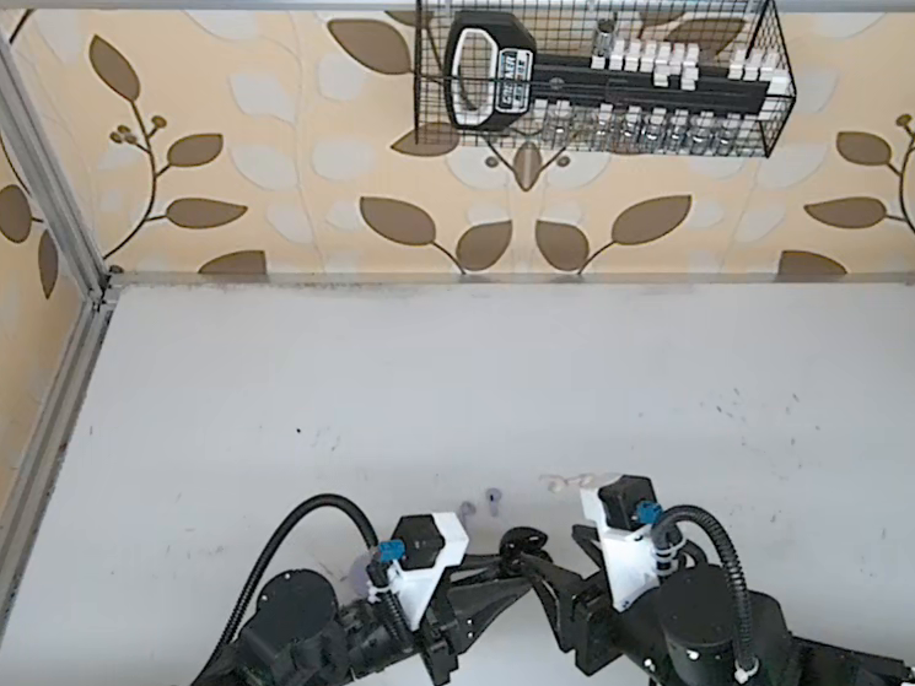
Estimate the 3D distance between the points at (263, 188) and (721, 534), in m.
0.82
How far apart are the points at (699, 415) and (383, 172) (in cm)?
48.9
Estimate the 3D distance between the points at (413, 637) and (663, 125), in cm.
53.9
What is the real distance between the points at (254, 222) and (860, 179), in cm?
77.5
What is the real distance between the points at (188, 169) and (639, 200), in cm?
56.9
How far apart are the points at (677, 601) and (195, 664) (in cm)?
37.9
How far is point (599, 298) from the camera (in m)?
1.22
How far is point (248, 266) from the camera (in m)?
1.25
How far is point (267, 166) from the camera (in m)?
1.12
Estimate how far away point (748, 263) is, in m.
1.24
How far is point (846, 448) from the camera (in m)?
1.05
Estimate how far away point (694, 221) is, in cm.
118.5
